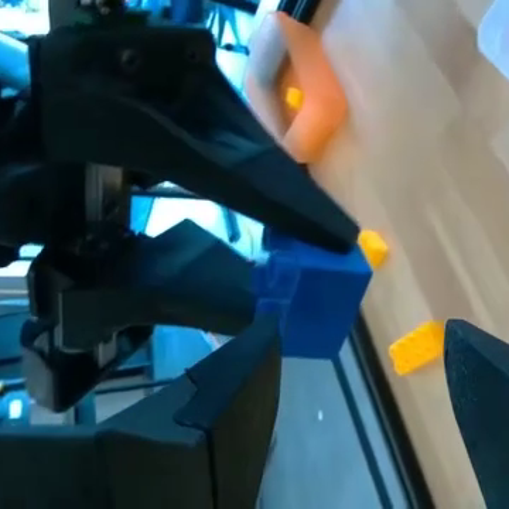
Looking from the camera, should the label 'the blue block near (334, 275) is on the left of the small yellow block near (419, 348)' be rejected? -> no
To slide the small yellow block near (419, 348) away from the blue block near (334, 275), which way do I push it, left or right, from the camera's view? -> right
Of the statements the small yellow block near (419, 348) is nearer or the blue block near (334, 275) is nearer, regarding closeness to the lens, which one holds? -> the blue block is nearer
